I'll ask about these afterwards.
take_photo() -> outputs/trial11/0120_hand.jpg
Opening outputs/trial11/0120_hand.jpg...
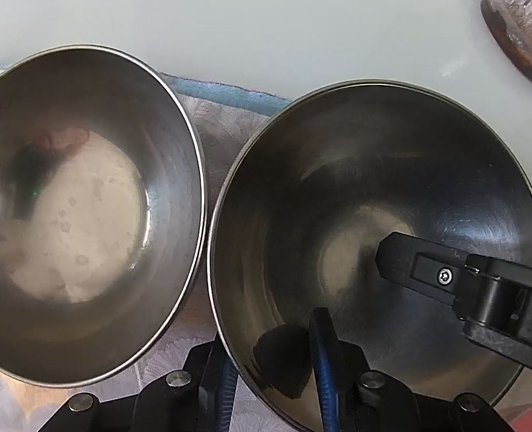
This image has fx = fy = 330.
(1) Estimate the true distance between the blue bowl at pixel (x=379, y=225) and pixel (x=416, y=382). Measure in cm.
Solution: 7.8
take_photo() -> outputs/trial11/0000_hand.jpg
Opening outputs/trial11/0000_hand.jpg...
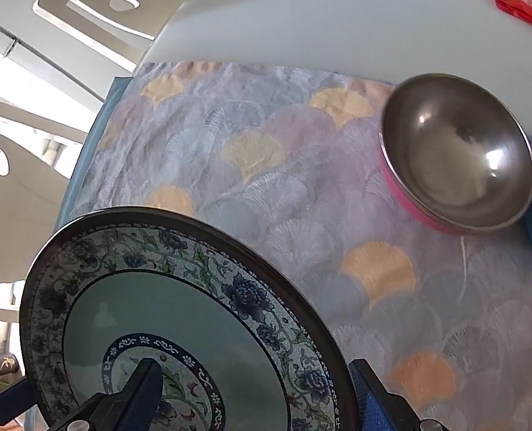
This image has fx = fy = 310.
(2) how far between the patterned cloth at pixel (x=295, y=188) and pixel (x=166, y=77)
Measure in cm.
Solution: 22.0
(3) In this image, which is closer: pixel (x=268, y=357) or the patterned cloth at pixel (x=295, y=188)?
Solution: pixel (x=268, y=357)
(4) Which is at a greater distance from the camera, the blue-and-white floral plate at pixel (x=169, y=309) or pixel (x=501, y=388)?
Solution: pixel (x=501, y=388)
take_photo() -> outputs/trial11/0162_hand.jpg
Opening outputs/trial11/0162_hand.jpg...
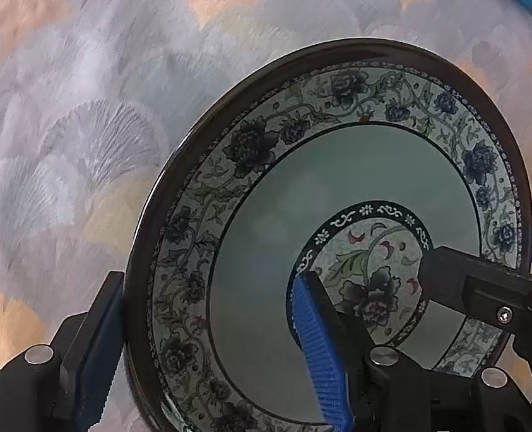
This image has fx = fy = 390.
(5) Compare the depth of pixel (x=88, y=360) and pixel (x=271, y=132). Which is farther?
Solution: pixel (x=271, y=132)
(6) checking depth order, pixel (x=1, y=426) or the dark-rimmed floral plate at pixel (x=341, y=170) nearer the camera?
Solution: pixel (x=1, y=426)
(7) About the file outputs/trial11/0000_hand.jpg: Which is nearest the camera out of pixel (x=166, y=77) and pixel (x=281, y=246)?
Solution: pixel (x=281, y=246)
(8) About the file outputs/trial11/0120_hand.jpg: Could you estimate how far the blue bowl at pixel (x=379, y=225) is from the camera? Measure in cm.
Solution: 15.4
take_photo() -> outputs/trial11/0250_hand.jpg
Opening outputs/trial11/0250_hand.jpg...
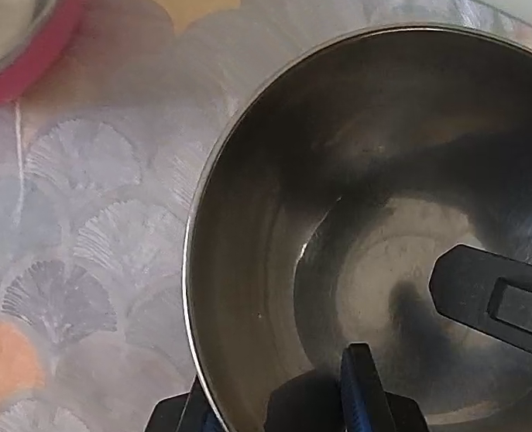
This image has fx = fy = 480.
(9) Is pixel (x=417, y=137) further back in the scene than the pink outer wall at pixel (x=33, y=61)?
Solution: no
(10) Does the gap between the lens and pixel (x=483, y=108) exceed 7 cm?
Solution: yes
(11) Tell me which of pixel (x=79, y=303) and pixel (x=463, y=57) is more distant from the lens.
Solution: pixel (x=79, y=303)
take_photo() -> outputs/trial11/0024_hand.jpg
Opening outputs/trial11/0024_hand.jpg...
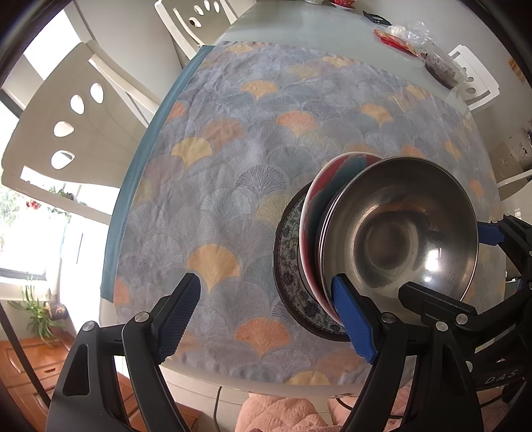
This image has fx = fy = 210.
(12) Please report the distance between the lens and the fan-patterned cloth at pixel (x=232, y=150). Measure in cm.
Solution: 25.4
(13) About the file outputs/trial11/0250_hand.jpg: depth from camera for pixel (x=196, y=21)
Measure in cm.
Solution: 22.5
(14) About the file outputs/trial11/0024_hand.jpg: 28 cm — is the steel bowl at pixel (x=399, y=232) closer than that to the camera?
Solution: yes
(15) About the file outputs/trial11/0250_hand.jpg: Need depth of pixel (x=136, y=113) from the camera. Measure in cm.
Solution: 21.9
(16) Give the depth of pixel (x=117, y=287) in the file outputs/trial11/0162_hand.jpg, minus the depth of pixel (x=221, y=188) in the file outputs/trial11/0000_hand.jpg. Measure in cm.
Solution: -18.7
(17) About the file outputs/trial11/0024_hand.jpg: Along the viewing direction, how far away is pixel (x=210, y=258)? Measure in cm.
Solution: 22.1
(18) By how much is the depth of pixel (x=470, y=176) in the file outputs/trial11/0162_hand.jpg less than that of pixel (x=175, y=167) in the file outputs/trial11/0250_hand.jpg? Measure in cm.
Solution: 6.1
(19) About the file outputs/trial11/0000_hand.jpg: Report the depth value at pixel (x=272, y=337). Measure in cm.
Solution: 9.6
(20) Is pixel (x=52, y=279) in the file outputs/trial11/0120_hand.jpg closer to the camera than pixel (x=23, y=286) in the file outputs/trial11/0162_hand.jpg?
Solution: yes
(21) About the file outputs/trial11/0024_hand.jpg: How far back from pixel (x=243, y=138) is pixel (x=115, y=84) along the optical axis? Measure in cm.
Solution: 5.4
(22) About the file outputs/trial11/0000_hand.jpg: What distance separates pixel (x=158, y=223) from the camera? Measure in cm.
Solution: 9.6
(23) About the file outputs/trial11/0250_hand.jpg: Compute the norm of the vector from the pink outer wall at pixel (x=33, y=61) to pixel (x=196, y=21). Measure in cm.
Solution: 8.4
